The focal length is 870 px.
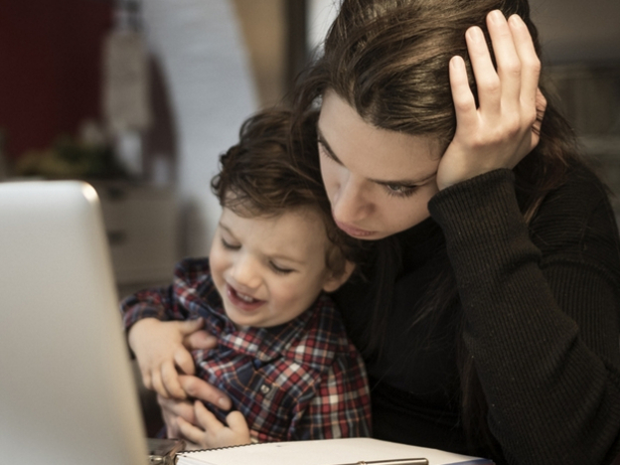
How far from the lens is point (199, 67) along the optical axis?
4198mm

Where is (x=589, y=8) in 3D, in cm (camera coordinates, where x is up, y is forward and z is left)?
(77, 302, -95)

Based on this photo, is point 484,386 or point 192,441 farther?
point 192,441

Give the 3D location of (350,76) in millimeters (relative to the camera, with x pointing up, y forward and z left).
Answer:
(153, 848, -39)

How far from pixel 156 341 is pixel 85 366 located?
1.90ft

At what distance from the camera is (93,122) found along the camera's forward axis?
4282mm

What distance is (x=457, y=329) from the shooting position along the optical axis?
100 centimetres

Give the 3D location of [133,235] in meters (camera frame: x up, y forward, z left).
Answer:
(-0.02, 3.96, 0.82)

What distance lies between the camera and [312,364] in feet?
3.49

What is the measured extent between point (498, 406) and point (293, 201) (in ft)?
1.19

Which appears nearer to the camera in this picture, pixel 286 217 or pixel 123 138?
pixel 286 217

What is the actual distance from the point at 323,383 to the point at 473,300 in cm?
31

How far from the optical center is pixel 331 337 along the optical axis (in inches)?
43.7

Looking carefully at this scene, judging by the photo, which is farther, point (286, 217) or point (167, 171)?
point (167, 171)

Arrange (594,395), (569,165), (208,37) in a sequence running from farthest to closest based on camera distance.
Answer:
(208,37), (569,165), (594,395)

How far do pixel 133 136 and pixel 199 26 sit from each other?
65cm

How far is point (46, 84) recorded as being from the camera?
4076mm

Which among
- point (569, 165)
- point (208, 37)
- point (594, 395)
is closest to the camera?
point (594, 395)

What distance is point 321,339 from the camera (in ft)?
3.59

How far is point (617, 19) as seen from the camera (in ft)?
9.85

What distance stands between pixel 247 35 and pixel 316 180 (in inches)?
116

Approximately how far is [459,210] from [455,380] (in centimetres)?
28

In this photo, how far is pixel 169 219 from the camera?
13.7ft
